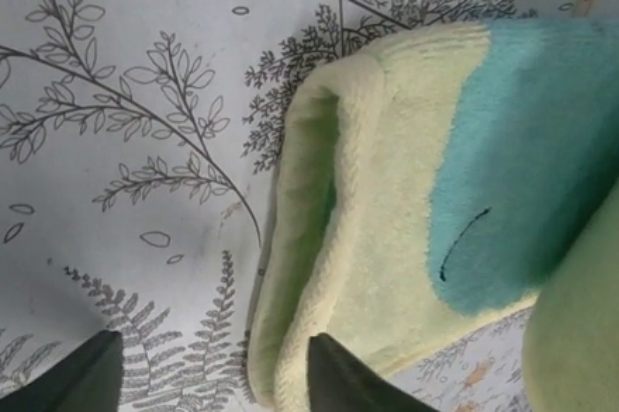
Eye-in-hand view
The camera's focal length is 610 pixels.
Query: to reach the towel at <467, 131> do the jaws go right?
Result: Yes
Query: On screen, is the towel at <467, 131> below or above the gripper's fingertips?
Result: The towel at <467, 131> appears above the gripper's fingertips in the photo.
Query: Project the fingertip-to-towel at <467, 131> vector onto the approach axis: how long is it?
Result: Looks like 6.0 cm.
